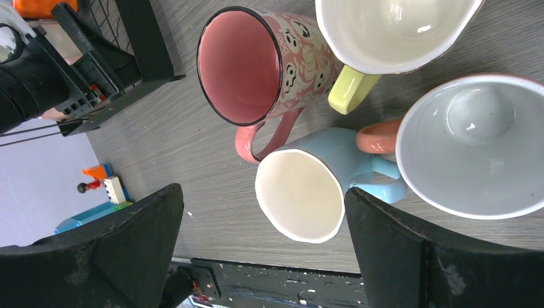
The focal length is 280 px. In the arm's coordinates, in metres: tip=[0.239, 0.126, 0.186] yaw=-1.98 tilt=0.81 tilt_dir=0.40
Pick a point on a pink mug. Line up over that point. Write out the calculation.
Pink mug: at (269, 67)
Going straight down, the gripper lands at: (325, 153)
Error right in the image ≈ -0.099 m
Error up in the image ≈ 0.057 m
Image right, in the arm's axes = (cos(yaw), sin(yaw)) = (cos(-1.98), sin(-1.98)) = (-0.398, -0.917)
Image up, in the arm's axes = (-sin(yaw), cos(yaw)) = (0.917, -0.398)
Move = error right * image right + error up * image up = -0.099 * (-0.398, -0.917) + 0.057 * (0.917, -0.398) = (0.092, 0.068) m
Target = tip + move = (0.239, 0.126) + (0.092, 0.068) = (0.331, 0.194) m
Length of the move = sqrt(0.092^2 + 0.068^2) = 0.114 m
Lined up to begin with (within 0.02 m)? 0.114 >= 0.02, so no
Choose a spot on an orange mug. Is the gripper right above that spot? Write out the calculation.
Orange mug: at (376, 136)
Going straight down, the gripper lands at: (325, 153)
Error right in the image ≈ 0.029 m
Error up in the image ≈ 0.014 m
Image right, in the arm's axes = (cos(yaw), sin(yaw)) = (cos(-1.98), sin(-1.98)) = (-0.398, -0.917)
Image up, in the arm's axes = (-sin(yaw), cos(yaw)) = (0.917, -0.398)
Move = error right * image right + error up * image up = 0.029 * (-0.398, -0.917) + 0.014 * (0.917, -0.398) = (0.001, -0.032) m
Target = tip + move = (0.239, 0.126) + (0.001, -0.032) = (0.240, 0.094) m
Length of the move = sqrt(0.001^2 + (-0.032)^2) = 0.032 m
Lined up (within 0.02 m)? 0.032 >= 0.02, so no
